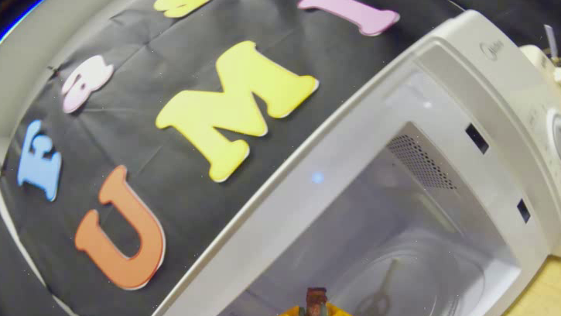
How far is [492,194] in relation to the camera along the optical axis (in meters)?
0.12

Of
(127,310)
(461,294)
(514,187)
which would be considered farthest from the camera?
(127,310)

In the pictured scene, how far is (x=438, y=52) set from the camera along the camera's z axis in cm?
11.1

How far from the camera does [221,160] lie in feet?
1.90

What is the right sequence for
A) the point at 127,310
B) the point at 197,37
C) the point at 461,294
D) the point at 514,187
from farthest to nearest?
1. the point at 197,37
2. the point at 127,310
3. the point at 461,294
4. the point at 514,187

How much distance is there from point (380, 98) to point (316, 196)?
7.1cm

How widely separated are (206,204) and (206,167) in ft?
0.32

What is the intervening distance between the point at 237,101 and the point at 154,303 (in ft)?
2.04

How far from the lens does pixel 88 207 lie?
1.845ft

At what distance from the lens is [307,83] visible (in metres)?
0.58

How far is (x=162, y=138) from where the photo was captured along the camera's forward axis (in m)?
0.61

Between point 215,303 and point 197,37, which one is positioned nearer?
point 215,303

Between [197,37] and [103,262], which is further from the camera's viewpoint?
[197,37]

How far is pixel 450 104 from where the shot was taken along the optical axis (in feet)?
0.41

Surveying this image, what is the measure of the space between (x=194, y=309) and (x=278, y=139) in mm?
476

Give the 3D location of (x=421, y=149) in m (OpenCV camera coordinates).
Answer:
(0.093, -0.010, 0.148)

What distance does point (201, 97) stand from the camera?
609mm

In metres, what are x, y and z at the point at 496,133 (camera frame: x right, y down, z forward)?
(0.132, -0.027, 0.112)

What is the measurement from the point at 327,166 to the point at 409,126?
0.199 ft

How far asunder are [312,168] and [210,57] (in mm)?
633

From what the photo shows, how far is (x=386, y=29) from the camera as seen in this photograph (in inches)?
22.10

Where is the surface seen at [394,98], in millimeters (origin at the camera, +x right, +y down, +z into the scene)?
(62, -41, 128)

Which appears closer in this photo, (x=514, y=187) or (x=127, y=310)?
(x=514, y=187)
